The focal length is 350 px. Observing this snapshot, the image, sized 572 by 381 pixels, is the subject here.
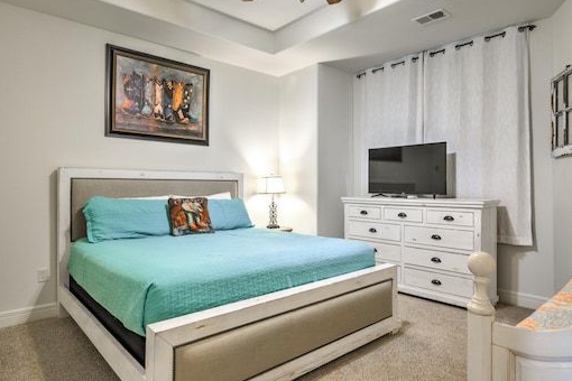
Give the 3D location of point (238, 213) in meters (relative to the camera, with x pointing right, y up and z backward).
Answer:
(-0.49, -0.23, -3.56)

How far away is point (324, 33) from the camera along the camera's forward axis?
342 centimetres

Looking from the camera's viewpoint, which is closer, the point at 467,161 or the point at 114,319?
the point at 114,319

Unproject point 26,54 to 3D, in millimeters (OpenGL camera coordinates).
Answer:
(-2121, 1112, -2817)

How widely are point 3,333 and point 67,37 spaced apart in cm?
244

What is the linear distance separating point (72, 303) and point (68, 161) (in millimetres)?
1236

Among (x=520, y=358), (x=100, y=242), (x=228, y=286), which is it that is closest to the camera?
(x=520, y=358)

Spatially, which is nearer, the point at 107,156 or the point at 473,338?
the point at 473,338

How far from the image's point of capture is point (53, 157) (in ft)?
9.64

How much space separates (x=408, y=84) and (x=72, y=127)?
347 cm

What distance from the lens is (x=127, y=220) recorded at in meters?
2.82

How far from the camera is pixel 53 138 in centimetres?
294

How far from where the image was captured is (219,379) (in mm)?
1604

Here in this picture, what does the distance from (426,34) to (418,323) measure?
2654mm

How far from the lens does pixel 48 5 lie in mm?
2780

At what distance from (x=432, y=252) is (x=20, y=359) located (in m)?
3.32

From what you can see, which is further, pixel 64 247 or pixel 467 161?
pixel 467 161

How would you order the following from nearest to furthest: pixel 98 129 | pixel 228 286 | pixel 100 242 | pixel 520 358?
pixel 520 358 < pixel 228 286 < pixel 100 242 < pixel 98 129

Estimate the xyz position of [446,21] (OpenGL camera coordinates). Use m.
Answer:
(1.43, 1.50, -3.20)

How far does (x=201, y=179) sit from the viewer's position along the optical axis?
3.79 m

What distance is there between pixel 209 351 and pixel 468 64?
355 centimetres

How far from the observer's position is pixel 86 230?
113 inches

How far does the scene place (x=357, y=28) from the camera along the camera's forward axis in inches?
130
